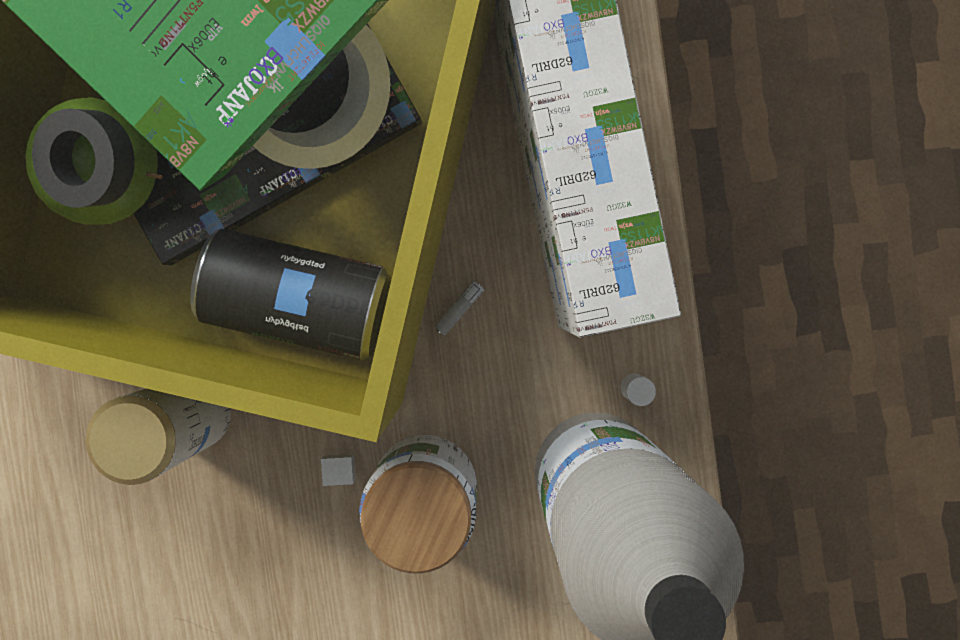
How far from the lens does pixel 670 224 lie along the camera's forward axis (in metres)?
0.683

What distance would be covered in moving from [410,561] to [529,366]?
0.568 feet

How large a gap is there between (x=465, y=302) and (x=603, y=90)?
20.3cm

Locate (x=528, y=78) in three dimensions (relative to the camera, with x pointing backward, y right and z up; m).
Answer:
(-0.527, 0.027, 0.135)

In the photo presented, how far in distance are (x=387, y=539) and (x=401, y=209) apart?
235mm

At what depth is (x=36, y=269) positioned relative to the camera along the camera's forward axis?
0.681 metres

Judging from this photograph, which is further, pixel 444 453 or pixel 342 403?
pixel 444 453

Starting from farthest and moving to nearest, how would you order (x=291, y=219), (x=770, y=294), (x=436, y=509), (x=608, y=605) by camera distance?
(x=770, y=294)
(x=291, y=219)
(x=436, y=509)
(x=608, y=605)

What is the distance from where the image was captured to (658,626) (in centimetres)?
37.8

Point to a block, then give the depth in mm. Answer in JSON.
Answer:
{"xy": [338, 469], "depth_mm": 674}

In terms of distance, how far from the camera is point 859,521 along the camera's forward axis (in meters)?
1.480

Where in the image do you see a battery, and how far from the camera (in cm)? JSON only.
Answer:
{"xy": [459, 308], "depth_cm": 67.4}

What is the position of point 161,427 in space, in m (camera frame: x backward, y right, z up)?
(-0.553, -0.187, -0.063)

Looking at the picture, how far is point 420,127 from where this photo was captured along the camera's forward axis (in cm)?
67.8

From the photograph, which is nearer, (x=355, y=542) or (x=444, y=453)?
(x=444, y=453)

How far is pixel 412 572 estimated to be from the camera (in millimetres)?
586

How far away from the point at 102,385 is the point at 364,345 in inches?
8.25

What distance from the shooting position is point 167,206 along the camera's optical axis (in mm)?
658

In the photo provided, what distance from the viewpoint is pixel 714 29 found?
145.5 cm
